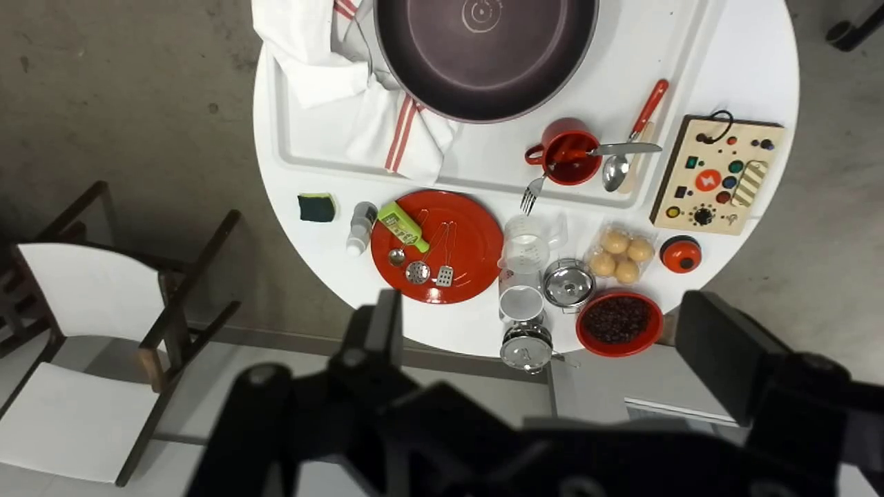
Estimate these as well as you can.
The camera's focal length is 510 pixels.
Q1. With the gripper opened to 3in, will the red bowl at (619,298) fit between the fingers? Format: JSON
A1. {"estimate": false}

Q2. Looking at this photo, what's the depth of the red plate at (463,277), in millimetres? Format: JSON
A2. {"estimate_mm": 982}

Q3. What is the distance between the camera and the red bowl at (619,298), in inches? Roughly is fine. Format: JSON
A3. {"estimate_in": 37}

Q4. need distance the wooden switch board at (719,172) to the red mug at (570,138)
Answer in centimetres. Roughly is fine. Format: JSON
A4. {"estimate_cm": 26}

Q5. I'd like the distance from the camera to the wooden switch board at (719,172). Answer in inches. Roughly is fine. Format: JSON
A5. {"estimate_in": 32}

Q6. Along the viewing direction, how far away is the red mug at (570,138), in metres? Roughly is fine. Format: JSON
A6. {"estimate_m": 0.78}

